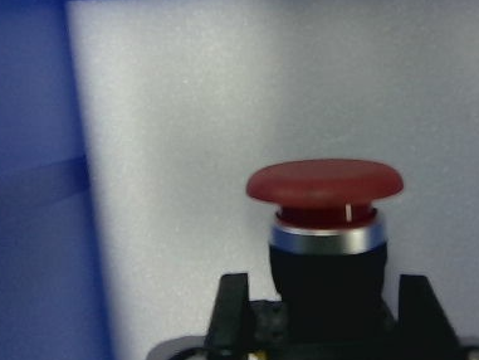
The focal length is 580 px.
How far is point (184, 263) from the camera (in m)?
0.20
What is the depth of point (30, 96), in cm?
17.0
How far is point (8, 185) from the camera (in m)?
0.15
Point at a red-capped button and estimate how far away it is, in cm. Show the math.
Location: (321, 193)
Edge pixels: (248, 193), (396, 193)
Size in pixels = 396 - 248 = 148 px
Physical size: about 3.4 cm
Distance = focal length * physical size / size in pixels = 580 * 3.4 / 148 = 13.3 cm
